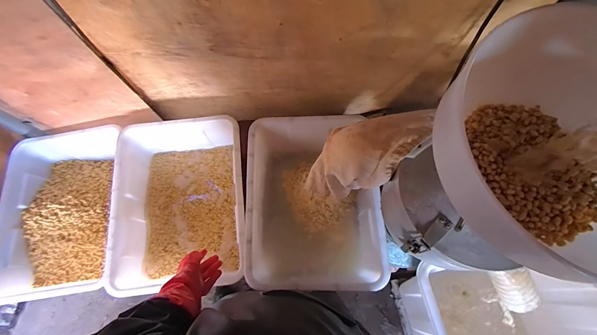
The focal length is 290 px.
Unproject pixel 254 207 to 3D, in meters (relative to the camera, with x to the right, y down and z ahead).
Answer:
(-0.145, 0.132, 0.963)

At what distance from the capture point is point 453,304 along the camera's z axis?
45.77 inches

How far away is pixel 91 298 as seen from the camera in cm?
144.5

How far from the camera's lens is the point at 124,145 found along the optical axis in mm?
1043

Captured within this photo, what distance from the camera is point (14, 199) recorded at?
1.04m

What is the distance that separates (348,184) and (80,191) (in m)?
1.04

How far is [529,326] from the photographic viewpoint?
109.5 centimetres

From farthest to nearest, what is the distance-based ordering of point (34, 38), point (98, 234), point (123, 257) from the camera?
point (98, 234)
point (123, 257)
point (34, 38)

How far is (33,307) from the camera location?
1.40 m

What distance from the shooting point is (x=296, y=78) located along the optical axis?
3.300ft

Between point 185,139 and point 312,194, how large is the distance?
1.802 feet

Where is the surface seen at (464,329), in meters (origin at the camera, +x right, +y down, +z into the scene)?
(0.649, 0.636, 1.133)

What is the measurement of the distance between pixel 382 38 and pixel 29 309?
1949 millimetres

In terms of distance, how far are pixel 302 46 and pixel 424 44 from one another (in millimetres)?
341

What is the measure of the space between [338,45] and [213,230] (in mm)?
770

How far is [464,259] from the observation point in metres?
0.56

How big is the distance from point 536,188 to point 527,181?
0.62 inches

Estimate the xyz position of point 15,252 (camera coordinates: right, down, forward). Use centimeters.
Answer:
(-99.2, 30.0, 101.4)

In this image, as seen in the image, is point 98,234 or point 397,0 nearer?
point 397,0

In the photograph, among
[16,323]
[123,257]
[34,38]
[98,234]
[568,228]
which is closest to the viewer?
[568,228]

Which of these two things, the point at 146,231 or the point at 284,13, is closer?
the point at 284,13

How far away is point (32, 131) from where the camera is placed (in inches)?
43.28

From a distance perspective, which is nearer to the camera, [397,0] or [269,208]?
[397,0]
